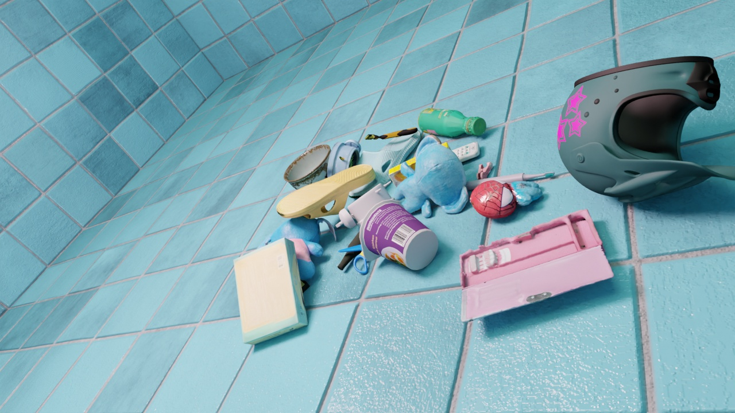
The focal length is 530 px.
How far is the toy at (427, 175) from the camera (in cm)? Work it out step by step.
Edge pixels: (429, 134), (428, 217)
Real size ≈ 18.1 cm
Size in pixels = √((429 − 428)² + (217 − 134)²) = 83 px
Depth = focal length × real size ÷ size in pixels = 530 × 18.1 ÷ 83 = 115.6 cm
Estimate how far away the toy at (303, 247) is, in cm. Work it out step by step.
Edge pixels: (334, 229), (298, 269)
Real size ≈ 12.8 cm
Size in pixels = √((334 − 298)² + (269 − 229)²) = 54 px
Depth = focal length × real size ÷ size in pixels = 530 × 12.8 ÷ 54 = 125.6 cm
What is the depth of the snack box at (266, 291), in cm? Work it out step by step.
Edge pixels: (261, 247), (276, 336)
Real size ≈ 19.3 cm
Size in pixels = √((276 − 261)² + (336 − 247)²) = 90 px
Depth = focal length × real size ÷ size in pixels = 530 × 19.3 ÷ 90 = 113.7 cm
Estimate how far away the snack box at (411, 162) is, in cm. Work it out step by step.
Edge pixels: (391, 180), (446, 141)
Real size ≈ 15.6 cm
Size in pixels = √((446 − 391)² + (180 − 141)²) = 67 px
Depth = focal length × real size ÷ size in pixels = 530 × 15.6 ÷ 67 = 123.4 cm
